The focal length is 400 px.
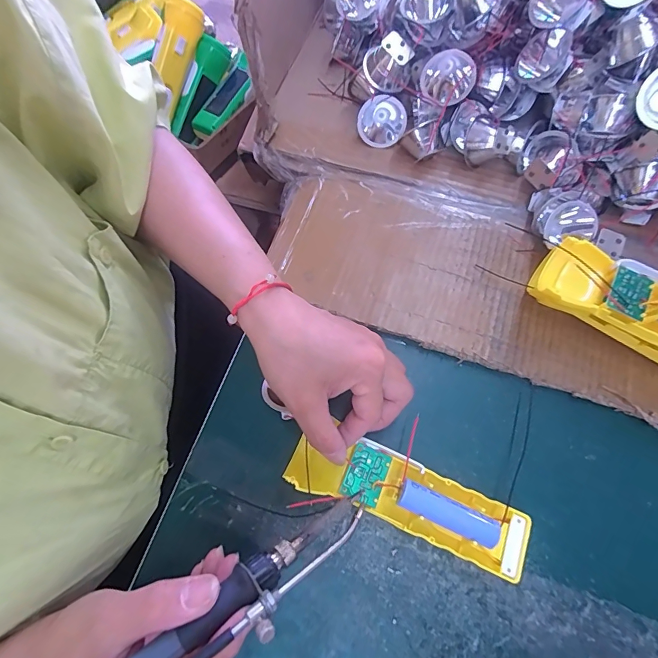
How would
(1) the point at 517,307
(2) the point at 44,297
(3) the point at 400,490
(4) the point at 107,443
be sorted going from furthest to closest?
(1) the point at 517,307
(3) the point at 400,490
(4) the point at 107,443
(2) the point at 44,297

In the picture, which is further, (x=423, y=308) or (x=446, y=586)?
(x=423, y=308)

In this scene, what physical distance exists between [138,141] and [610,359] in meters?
0.378

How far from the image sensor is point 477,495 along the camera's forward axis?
10.79 inches

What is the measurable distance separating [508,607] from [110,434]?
0.898 ft

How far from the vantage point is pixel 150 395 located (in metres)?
0.270

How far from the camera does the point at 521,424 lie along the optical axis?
30.6 centimetres

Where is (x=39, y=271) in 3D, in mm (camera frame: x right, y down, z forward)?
(-145, -29, 201)

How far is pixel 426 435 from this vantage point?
0.304 meters

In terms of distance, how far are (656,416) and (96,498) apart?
384 mm

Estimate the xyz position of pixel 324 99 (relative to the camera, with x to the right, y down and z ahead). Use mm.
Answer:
(-5, -236, 411)

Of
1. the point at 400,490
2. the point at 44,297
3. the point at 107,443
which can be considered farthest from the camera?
the point at 400,490

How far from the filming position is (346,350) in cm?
24.1

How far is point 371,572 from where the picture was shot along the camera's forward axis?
0.894 feet

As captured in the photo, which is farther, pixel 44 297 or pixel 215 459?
pixel 215 459

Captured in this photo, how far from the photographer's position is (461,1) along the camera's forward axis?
324 millimetres

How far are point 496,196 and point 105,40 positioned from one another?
0.321 metres

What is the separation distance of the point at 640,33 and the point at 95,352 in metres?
0.427

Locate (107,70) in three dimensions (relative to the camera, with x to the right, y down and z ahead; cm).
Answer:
(-13.7, -16.0, 24.7)

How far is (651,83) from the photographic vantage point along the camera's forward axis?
0.951ft

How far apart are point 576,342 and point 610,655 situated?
206 mm

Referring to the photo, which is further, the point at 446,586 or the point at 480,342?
the point at 480,342

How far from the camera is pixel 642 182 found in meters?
0.316
